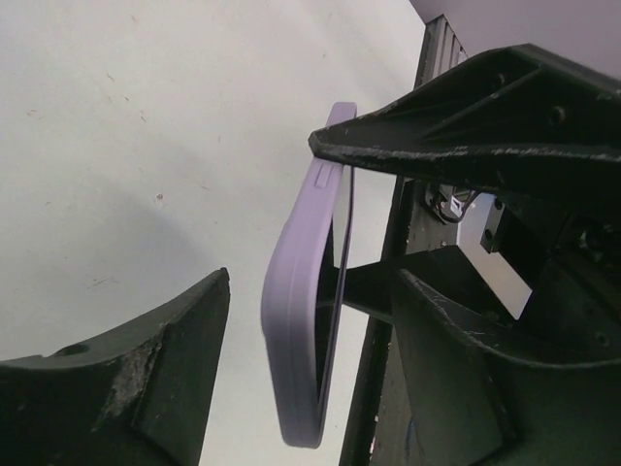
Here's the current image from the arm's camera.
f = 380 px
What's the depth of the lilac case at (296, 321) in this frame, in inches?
Roughly 3.6 inches.

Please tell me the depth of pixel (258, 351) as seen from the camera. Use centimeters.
Pixel (258, 351) sits about 30.0 centimeters away.

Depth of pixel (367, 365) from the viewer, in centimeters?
Approximately 39.8 centimeters.

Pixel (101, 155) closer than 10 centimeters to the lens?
Nope.

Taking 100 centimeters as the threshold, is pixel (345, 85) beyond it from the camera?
Nope.

